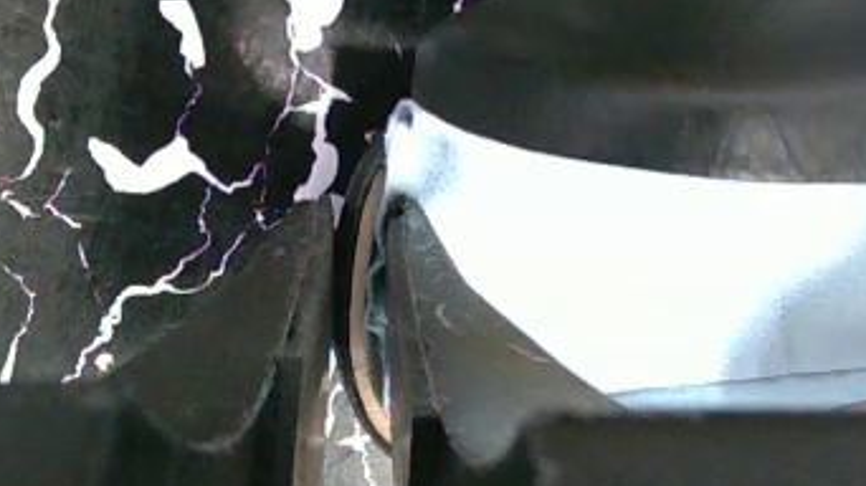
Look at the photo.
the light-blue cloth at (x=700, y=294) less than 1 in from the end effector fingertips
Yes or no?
no
